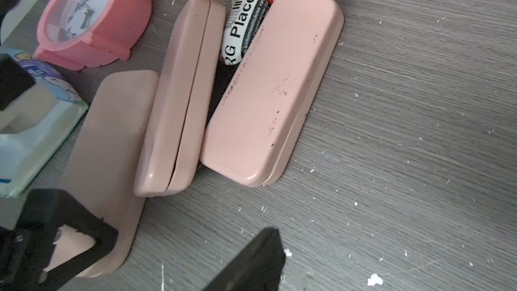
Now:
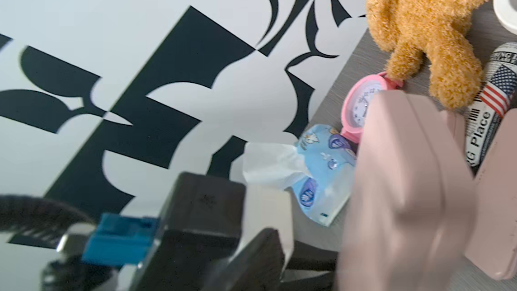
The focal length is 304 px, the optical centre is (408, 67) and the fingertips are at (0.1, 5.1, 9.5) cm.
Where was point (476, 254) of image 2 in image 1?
[225, 162]
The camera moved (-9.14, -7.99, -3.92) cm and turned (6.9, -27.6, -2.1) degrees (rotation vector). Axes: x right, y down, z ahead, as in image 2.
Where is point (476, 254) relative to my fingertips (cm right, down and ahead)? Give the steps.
In image 1: (225, 162)
Lens distortion: small
Without the rotation = (225, 162) rotated by (-6.9, 27.6, 2.1) degrees = (383, 183)
Shift in x = 383 - 476 = -93 px
Pixels from centre = 383 - 408 = -25 px
Depth = (focal length × move right - pixels from centre × move ahead) / shift = (304 × (-9.14) - (-25) × (-3.92)) / (-93) = (-2778.56 - 98) / (-93) = -2876.56 / (-93) = 30.9 cm
Right of the camera ≈ 7.0 cm
Down from the camera ≈ 17.7 cm
From the fingertips = (right, down, depth) - fingertips = (7.0, 17.7, 30.9) - (0.1, 5.1, 9.5) = (6.9, 12.6, 21.4) cm
Between the fingers? no
